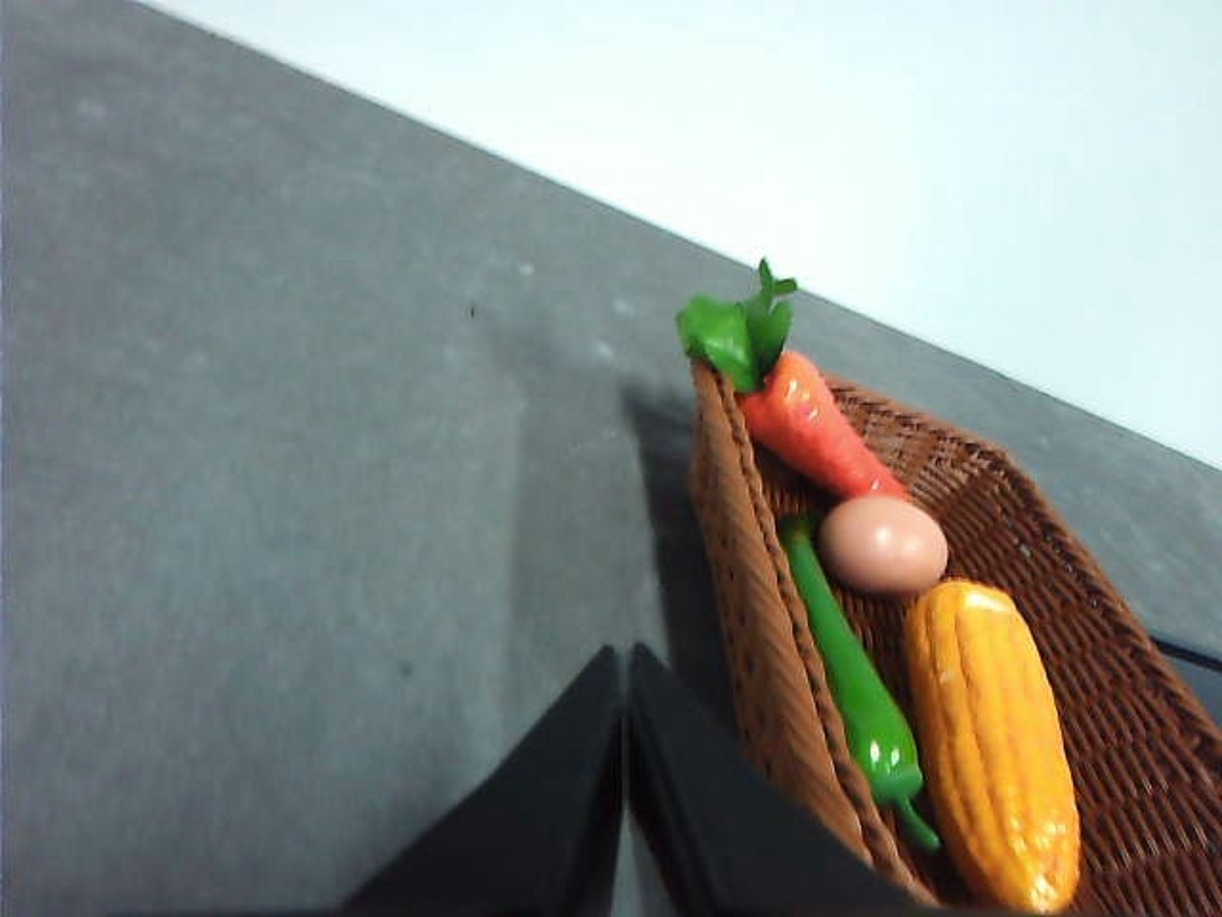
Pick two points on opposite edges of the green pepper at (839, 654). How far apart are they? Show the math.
Real size ≈ 13.0 cm
Endpoints: (781, 531), (932, 850)
Apparent size = √((932 − 781)² + (850 − 531)²) = 353 px
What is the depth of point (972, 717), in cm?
28.4
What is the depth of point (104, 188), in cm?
40.3
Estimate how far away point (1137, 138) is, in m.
0.735
